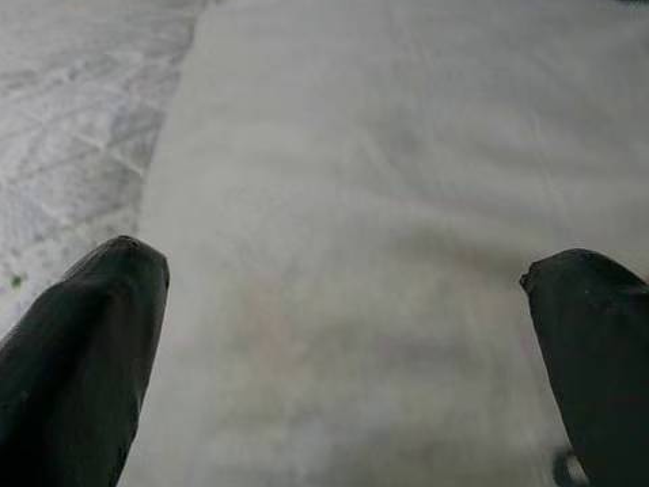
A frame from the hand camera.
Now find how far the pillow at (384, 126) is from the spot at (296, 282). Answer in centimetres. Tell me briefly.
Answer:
The straight-line distance between the spot at (296, 282) and the pillow at (384, 126) is 6.7 centimetres.
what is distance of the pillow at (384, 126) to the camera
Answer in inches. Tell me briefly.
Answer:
Measured from the camera, the pillow at (384, 126) is 7.6 inches away.
